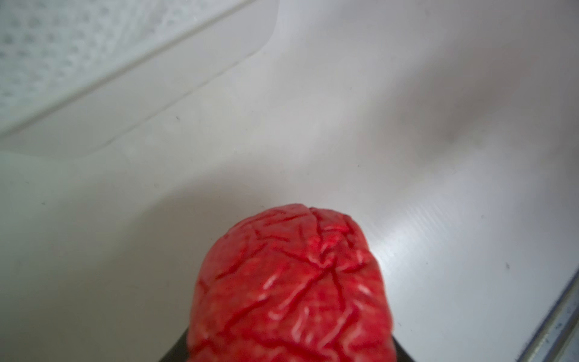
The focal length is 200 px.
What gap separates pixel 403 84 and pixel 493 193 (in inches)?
4.88

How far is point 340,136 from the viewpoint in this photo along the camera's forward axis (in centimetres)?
17.5

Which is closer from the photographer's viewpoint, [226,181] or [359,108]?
[226,181]

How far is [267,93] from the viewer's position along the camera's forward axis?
0.567 feet

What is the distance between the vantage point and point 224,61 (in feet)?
0.547

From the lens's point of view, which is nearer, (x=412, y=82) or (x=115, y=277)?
(x=115, y=277)

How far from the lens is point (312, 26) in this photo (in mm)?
190

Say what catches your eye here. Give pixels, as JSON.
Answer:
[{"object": "bare apple", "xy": [291, 288]}]

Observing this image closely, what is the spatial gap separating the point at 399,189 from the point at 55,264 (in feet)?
0.851

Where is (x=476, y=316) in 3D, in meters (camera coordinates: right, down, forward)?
(0.153, 0.105, 0.165)

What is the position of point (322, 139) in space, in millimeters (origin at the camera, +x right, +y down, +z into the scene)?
(29, -32, 172)

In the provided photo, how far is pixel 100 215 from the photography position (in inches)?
5.66

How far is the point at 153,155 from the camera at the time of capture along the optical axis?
0.507 ft

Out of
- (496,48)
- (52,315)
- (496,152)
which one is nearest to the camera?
(52,315)

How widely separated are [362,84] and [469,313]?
20.1cm

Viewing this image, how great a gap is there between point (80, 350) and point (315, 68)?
10.17 inches

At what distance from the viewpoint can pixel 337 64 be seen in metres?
0.186

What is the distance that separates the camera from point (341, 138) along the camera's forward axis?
17.4 centimetres
